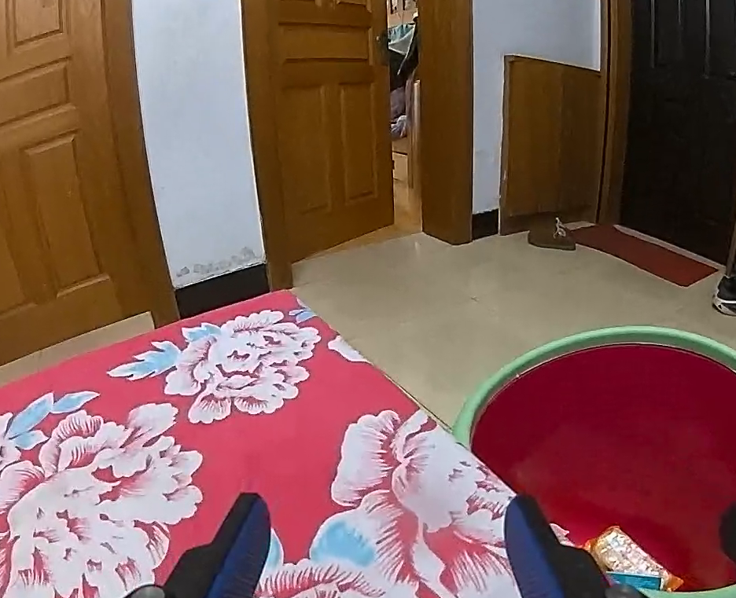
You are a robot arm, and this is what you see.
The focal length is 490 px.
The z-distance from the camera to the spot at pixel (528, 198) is 2275 mm.
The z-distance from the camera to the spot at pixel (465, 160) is 2054 mm.
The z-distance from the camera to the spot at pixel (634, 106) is 2218 mm.
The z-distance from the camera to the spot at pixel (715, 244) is 1973 mm.
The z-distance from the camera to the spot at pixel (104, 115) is 1414 mm.
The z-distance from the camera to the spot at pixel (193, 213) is 1539 mm.
